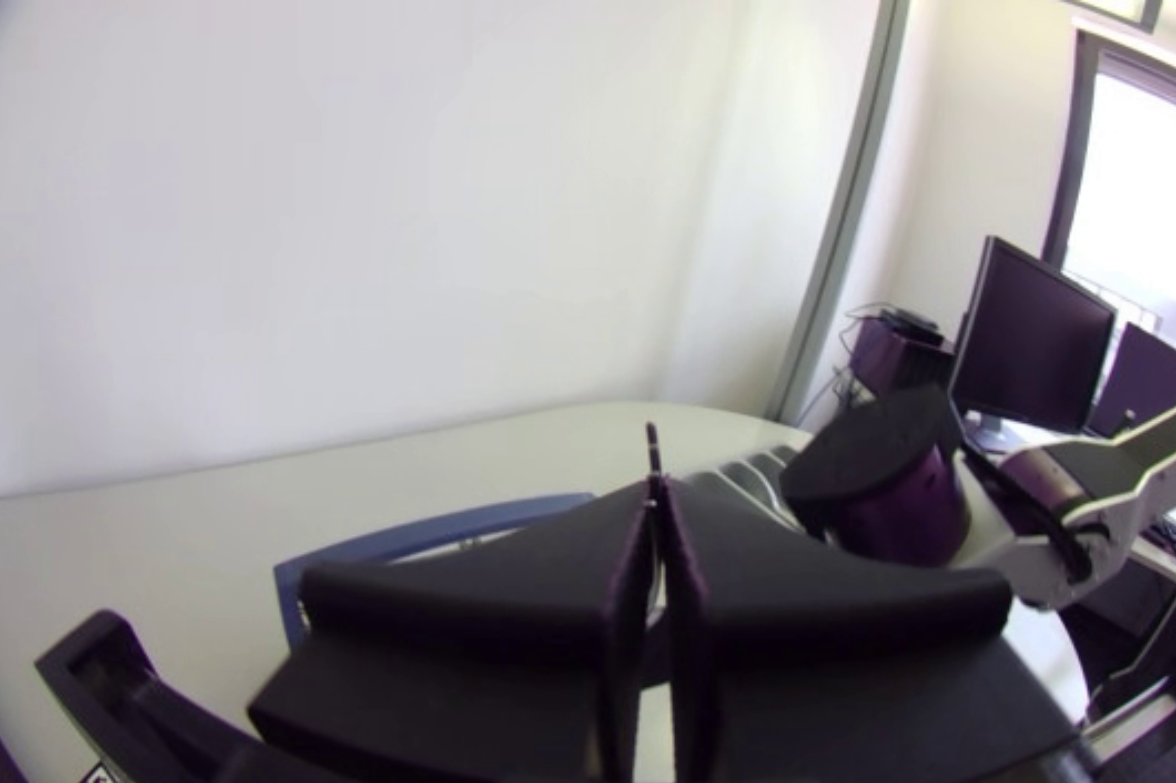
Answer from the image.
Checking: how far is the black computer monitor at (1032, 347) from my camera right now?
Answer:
111.1 cm.
